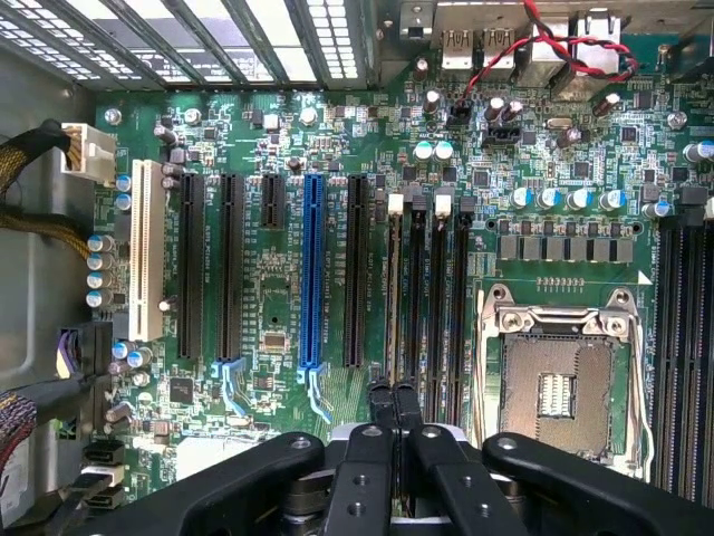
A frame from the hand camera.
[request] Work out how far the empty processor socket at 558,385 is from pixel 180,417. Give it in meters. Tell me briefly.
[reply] Around 0.185 m, point to point.
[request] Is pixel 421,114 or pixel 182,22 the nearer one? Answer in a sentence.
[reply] I'd say pixel 182,22.
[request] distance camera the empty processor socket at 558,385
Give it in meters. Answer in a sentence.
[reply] I'd estimate 0.204 m.
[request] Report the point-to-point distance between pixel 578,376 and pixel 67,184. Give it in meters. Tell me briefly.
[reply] Roughly 0.261 m.
